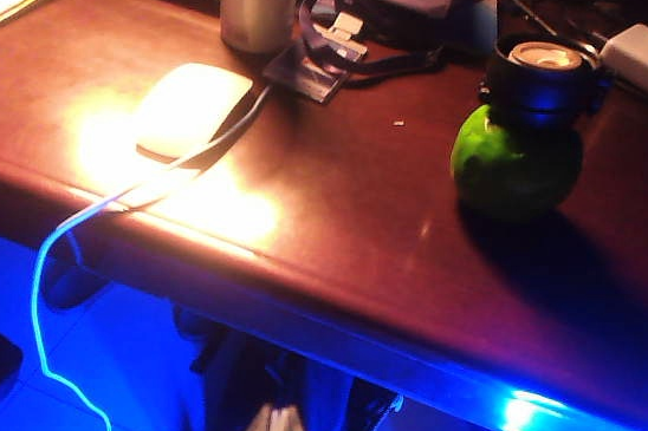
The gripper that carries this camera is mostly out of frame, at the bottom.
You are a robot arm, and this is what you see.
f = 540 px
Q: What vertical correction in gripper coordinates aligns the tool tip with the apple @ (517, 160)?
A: Down by 0.056 m.
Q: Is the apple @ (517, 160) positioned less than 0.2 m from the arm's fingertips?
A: No.
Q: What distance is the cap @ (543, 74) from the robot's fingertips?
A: 0.267 m.
